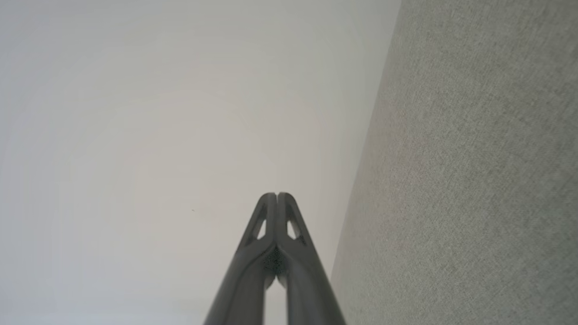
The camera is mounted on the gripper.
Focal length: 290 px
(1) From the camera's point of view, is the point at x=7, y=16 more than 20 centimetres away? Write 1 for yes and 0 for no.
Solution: 1
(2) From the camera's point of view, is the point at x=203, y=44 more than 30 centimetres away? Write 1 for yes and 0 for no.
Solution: 1
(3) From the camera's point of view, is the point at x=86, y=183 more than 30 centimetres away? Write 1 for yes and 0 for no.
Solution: 1
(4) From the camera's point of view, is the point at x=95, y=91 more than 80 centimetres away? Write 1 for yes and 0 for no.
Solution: 0
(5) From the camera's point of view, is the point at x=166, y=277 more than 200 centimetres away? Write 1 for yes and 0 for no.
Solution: 0
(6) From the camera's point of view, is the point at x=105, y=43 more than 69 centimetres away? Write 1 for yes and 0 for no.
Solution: 0
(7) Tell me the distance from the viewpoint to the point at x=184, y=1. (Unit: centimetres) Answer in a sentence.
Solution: The point at x=184, y=1 has a depth from the camera of 46.1 centimetres.
